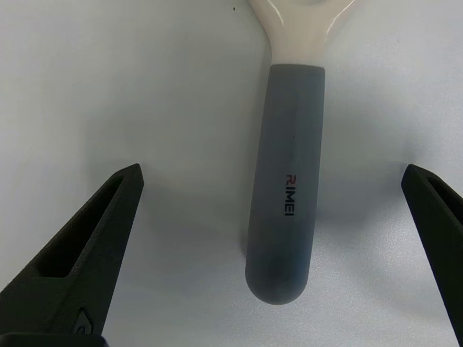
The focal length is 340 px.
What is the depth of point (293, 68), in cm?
12.0
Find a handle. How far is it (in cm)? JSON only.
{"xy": [282, 218], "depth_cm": 11.7}
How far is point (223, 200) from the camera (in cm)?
14.8
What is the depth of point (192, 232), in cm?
15.0
